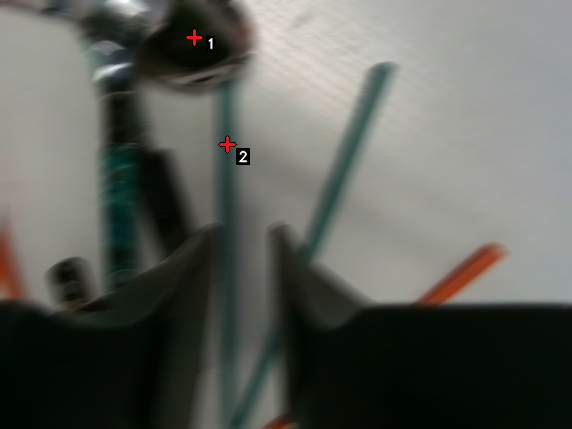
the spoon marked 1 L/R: Left.
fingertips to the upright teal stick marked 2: 4.6 cm.
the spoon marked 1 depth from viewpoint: 14.6 cm.
